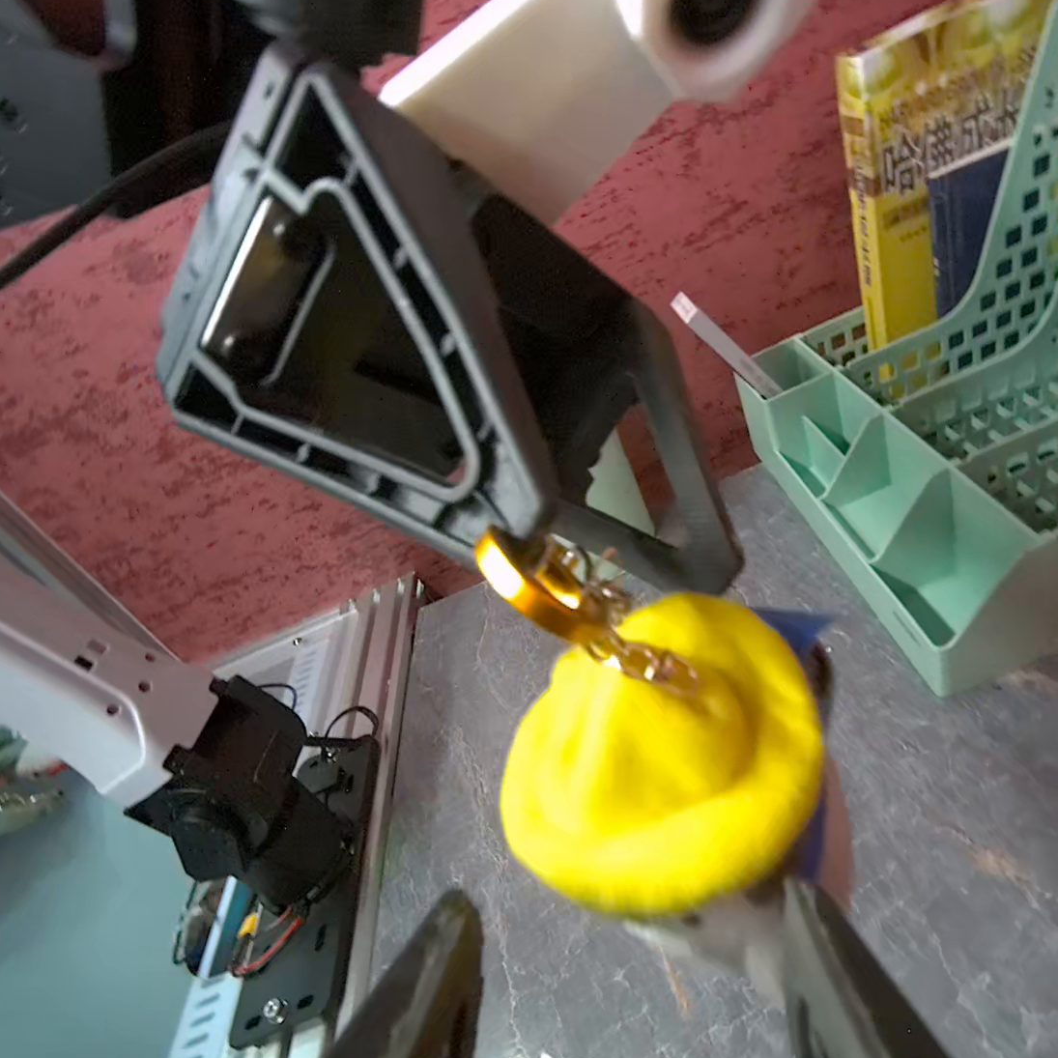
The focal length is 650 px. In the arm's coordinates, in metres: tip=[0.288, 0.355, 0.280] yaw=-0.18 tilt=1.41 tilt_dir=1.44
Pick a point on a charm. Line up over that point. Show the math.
Charm: pixel (659, 772)
Spot straight below the gripper: (625, 926)
Gap right in the image ~ 0.009 m
Gap up in the image ~ 0.017 m
Image right, in the arm's axes = (cos(yaw), sin(yaw)) = (cos(-0.18), sin(-0.18)) = (0.984, -0.179)
Image up, in the arm's axes = (-sin(yaw), cos(yaw)) = (0.179, 0.984)
Move = gap right * image right + gap up * image up = 0.009 * (0.984, -0.179) + 0.017 * (0.179, 0.984) = (0.012, 0.015) m
Goal = tip + move = (0.288, 0.355) + (0.012, 0.015) = (0.300, 0.370) m
Length of the move = sqrt(0.012**2 + 0.015**2) = 0.019 m
Lined up before the move (within 0.02 m)? 0.019 < 0.02, so yes
